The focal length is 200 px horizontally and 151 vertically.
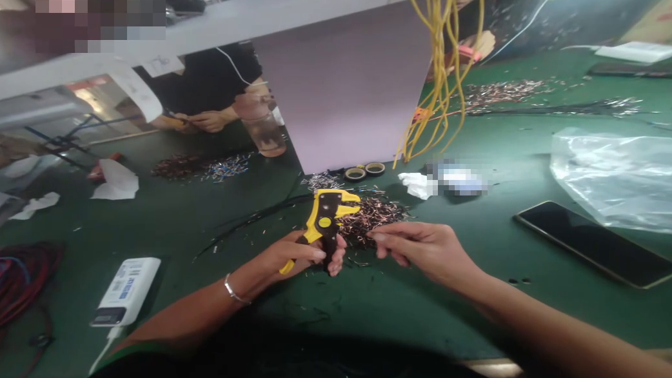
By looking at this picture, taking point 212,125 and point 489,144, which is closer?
point 489,144

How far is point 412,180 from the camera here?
44.4 cm

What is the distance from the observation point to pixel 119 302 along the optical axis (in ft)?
0.94

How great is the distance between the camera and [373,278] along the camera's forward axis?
326 mm

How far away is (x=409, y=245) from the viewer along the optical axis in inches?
9.33

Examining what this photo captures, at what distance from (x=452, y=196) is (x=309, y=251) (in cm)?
33.4

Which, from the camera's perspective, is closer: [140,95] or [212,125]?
[140,95]

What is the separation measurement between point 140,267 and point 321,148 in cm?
48.6

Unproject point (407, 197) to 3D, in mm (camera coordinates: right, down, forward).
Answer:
(143, 27, 442)

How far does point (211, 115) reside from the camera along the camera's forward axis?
25.79 inches

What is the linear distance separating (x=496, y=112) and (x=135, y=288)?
0.98m

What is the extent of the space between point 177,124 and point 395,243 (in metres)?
0.78

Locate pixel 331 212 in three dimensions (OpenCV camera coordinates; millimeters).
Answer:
(-8, 44, 281)

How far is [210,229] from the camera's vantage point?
0.42 m

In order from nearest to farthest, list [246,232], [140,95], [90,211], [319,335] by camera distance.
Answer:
[140,95]
[319,335]
[246,232]
[90,211]

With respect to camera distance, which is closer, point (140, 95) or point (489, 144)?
point (140, 95)

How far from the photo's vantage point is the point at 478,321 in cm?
27.8

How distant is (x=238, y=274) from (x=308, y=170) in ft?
1.09

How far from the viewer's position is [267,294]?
30.5cm

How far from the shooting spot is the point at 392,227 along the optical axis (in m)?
0.27

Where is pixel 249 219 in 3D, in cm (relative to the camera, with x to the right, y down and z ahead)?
(-19.6, 9.1, 43.3)

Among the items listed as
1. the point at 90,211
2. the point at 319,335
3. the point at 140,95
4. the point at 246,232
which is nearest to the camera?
the point at 140,95

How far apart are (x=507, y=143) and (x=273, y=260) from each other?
61.3cm
